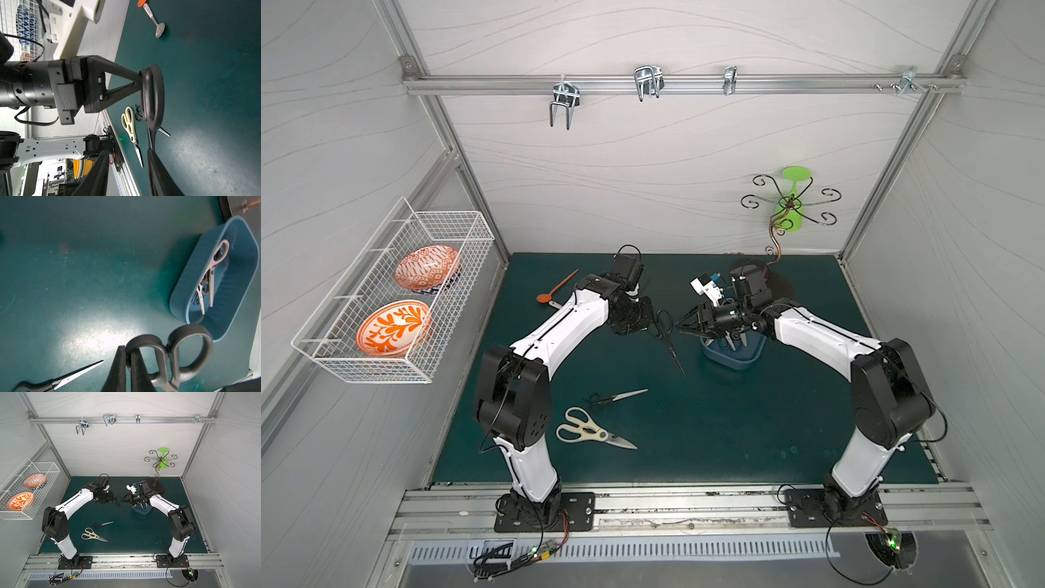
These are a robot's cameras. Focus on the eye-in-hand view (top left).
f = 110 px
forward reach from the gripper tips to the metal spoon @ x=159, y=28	31.7cm
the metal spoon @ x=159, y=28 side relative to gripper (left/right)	Right
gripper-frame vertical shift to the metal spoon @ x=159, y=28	10.9cm up
